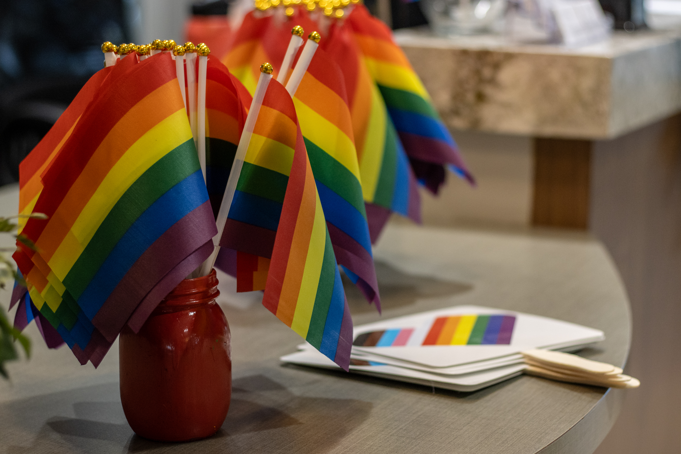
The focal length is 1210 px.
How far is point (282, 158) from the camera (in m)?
0.916
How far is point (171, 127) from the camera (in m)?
0.871
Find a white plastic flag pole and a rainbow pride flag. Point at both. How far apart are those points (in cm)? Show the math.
White plastic flag pole: at (237, 165), depth ~ 91.0 cm
Rainbow pride flag: at (117, 211), depth ~ 86.5 cm
Gap across the image ~ 9.0 cm
Depth gap = 91.0 - 86.5 = 4.5 cm
Total distance = sqrt(gap across the image**2 + depth gap**2) = sqrt(9.0**2 + 4.5**2) = 10.1 cm
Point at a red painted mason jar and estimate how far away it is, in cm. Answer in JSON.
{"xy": [178, 366], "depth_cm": 88.7}
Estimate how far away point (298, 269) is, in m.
0.898
